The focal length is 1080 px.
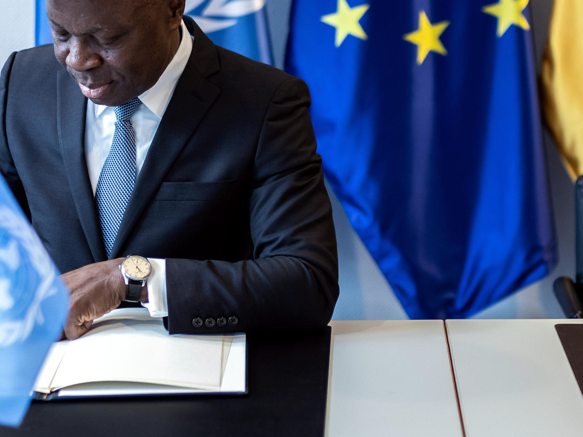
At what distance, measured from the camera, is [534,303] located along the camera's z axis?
316 centimetres

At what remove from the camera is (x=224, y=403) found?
1509mm

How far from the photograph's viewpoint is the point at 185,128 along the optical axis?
197 cm

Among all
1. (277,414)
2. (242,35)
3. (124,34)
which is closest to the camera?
(277,414)

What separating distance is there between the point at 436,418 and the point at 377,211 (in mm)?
1408

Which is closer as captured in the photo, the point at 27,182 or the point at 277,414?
the point at 277,414

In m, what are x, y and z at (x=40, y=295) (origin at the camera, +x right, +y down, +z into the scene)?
(-0.26, 0.08, 1.19)

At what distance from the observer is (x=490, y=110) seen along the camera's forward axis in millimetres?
2823

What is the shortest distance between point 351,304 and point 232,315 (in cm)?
148

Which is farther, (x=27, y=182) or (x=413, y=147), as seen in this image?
(x=413, y=147)

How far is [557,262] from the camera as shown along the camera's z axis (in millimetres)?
3006

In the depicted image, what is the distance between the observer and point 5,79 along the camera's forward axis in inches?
84.2

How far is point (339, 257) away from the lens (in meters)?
3.03

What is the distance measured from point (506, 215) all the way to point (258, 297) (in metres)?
1.27

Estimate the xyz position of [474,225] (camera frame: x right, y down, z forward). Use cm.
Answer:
(49, 2, 288)

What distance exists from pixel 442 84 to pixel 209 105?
1011 millimetres

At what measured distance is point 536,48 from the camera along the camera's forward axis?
292cm

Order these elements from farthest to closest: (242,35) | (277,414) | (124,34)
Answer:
(242,35) > (124,34) > (277,414)

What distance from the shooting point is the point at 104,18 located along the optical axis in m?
1.78

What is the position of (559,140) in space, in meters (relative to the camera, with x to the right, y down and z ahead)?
(0.72, -0.21, 2.83)

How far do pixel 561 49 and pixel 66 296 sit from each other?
6.34ft

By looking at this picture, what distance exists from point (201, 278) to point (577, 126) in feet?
4.78

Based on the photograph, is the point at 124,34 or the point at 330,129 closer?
the point at 124,34
